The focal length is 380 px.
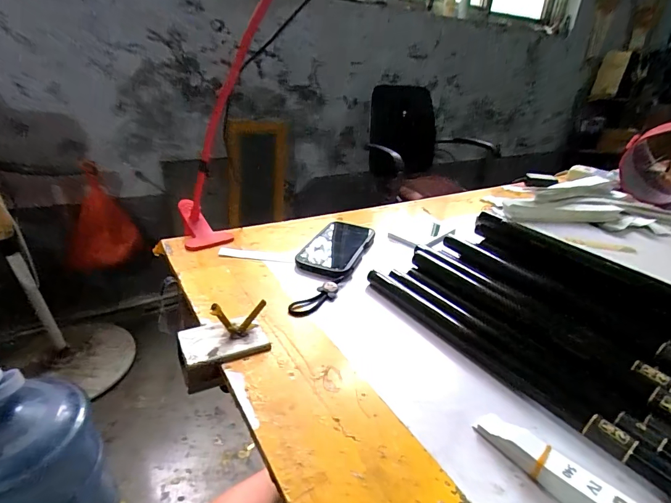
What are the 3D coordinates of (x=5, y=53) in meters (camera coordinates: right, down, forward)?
(-0.968, -0.582, 1.114)

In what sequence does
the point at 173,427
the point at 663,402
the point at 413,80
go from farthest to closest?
the point at 413,80
the point at 173,427
the point at 663,402

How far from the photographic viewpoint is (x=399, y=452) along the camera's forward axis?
0.296m

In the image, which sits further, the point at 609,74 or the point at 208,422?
the point at 609,74

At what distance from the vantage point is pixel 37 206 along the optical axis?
4.175 feet

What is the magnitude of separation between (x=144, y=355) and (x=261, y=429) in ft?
3.998

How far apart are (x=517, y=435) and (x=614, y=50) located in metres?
2.667

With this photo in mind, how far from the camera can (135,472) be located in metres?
1.028

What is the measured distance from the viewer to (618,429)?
30.3cm

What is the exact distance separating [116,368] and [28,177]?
679 millimetres

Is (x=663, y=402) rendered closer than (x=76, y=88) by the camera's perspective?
Yes

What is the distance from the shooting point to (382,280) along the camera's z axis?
19.64 inches

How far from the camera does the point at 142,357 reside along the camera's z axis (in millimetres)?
1320

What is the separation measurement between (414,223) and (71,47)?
1214mm

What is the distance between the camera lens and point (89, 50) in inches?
47.47

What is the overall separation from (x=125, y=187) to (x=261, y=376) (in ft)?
4.423

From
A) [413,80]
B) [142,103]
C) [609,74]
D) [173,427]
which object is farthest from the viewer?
[609,74]

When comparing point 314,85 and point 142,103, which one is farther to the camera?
point 314,85

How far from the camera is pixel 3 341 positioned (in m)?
1.229

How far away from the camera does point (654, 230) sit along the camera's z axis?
725 mm

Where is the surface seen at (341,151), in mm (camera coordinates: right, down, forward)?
(28, -475, 1797)

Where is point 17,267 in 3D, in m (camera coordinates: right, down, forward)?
(-0.873, 0.043, 1.042)

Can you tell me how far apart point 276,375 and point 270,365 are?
0.015 meters
